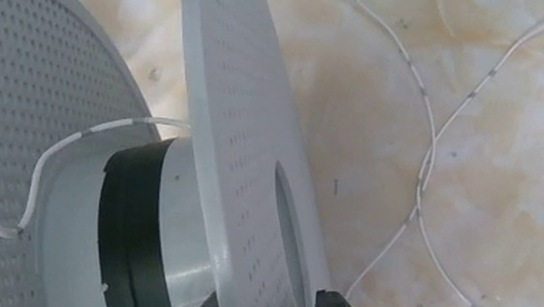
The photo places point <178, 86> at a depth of 313 millimetres.
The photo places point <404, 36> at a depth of 298 millimetres.
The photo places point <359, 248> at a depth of 286 millimetres.
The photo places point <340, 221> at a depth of 289 millimetres.
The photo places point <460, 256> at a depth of 278 millimetres.
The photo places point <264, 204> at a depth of 127 millimetres.
